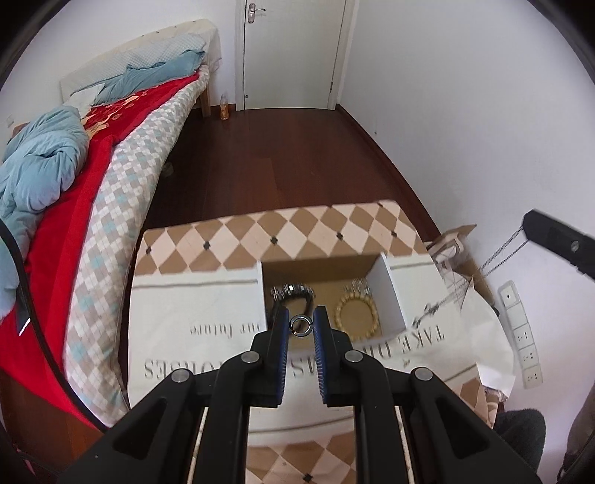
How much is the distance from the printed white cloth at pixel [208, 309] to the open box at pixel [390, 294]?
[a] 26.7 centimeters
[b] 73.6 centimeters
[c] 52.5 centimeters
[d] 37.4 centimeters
[a] 26.7 centimeters
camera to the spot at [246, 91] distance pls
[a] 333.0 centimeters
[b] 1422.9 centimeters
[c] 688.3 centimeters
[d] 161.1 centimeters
[d] 161.1 centimeters
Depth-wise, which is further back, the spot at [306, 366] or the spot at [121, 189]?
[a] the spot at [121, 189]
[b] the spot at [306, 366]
[a] the spot at [121, 189]
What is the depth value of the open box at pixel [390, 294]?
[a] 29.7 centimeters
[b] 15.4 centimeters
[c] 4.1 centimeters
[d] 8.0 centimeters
[a] 29.7 centimeters
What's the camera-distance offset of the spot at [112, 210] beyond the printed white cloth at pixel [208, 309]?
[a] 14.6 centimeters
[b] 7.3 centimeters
[b] 7.3 centimeters
